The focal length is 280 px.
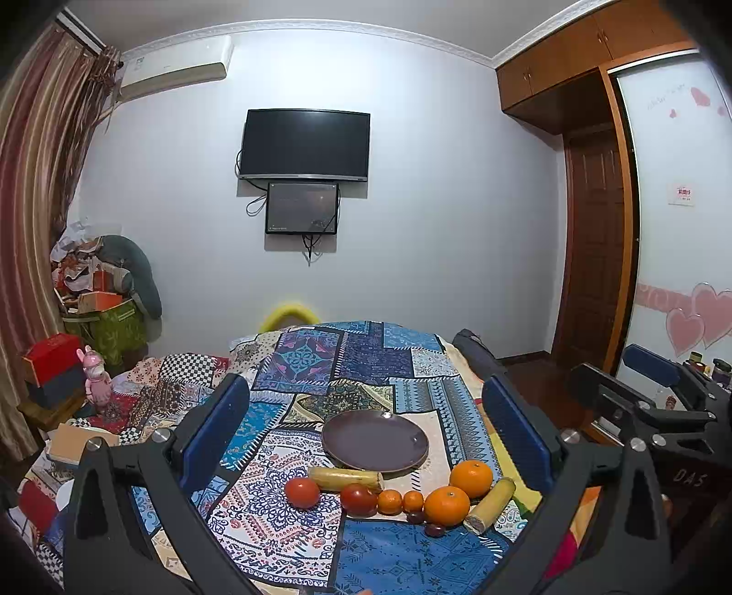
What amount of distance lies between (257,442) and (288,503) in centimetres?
15.8

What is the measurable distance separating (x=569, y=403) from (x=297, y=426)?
1.906 meters

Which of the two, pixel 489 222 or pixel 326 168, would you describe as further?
pixel 489 222

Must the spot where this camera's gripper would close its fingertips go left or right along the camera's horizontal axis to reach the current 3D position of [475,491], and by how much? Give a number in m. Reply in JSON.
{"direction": "right", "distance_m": 0.159}

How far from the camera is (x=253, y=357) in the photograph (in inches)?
31.26

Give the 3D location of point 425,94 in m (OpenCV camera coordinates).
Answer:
(0.400, -1.371, 1.539)

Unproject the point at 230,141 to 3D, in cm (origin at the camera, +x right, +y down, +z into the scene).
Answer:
(-81.2, -91.9, 135.1)

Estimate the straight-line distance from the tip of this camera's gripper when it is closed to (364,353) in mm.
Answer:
697

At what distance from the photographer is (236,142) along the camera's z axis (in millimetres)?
1362

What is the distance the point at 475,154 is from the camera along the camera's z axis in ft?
5.562

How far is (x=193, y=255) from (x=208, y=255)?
0.102m

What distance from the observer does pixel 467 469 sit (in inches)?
13.43

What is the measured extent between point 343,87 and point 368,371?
1.679 metres

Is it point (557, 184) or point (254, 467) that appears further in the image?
point (557, 184)

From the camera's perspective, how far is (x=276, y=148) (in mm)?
1358

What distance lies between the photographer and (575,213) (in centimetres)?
178.0

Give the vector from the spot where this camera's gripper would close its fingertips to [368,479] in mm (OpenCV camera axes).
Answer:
(2, 226, 207)

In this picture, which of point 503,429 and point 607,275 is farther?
point 607,275

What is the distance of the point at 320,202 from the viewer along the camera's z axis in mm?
1468

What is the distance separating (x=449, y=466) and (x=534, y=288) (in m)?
2.065

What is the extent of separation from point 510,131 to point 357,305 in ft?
5.871

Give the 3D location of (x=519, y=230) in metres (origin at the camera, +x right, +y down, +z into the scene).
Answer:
(1.163, -0.497, 1.886)

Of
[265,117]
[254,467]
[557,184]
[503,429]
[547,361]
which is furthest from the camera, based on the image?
[547,361]

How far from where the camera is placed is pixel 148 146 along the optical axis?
1.207 metres

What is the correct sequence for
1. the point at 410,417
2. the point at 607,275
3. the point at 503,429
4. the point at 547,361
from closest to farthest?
1. the point at 503,429
2. the point at 410,417
3. the point at 607,275
4. the point at 547,361

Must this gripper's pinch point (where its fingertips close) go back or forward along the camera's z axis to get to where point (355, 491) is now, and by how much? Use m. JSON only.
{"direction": "forward", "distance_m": 0.172}

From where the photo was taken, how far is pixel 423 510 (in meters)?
0.292
